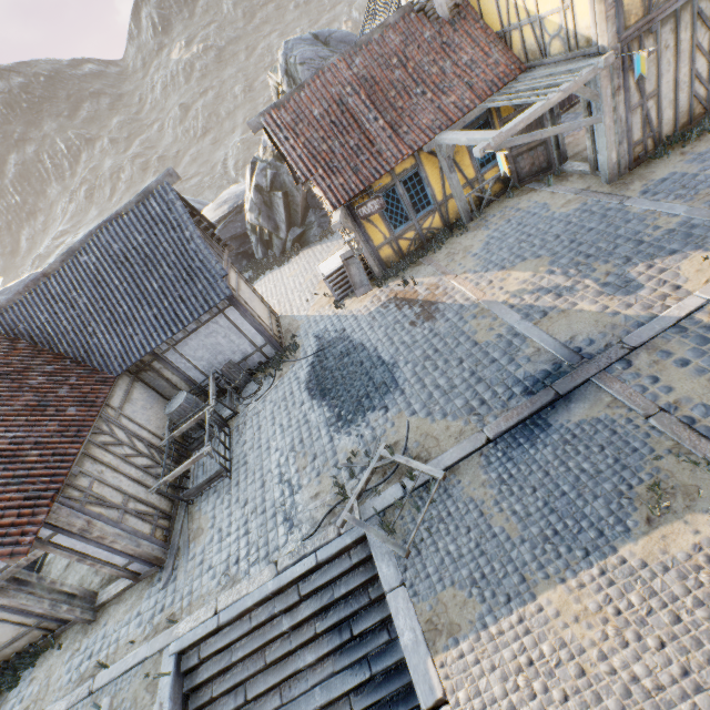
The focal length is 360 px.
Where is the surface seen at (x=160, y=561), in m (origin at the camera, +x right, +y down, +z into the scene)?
(-4.59, 4.88, 8.37)

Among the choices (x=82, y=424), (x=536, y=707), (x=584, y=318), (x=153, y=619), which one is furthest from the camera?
(x=82, y=424)

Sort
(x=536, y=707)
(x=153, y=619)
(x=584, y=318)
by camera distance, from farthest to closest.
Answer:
(x=153, y=619)
(x=584, y=318)
(x=536, y=707)

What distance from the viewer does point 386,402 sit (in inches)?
325

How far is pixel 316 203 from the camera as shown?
18688 millimetres

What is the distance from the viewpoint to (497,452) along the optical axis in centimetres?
612

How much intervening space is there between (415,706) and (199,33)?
109634 millimetres

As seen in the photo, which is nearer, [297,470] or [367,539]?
[367,539]

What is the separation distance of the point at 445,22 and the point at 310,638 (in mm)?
15504

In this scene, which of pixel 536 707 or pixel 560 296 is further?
pixel 560 296

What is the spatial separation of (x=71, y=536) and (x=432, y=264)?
1126cm

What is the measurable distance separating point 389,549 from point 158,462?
7314 millimetres

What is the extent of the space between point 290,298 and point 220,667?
476 inches

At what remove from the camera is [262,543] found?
24.2 ft

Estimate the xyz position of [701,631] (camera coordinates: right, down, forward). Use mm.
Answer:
(3622, 2892, 3709)

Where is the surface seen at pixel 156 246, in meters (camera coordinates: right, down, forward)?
(-5.74, -3.14, 10.30)

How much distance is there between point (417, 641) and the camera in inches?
193

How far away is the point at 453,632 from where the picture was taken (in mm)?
4770

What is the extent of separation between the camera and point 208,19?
7938cm

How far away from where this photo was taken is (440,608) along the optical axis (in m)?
5.03

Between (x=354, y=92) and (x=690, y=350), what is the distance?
1042 centimetres

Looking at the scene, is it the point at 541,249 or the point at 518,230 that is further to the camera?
the point at 518,230

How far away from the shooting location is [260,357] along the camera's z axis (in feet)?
40.4
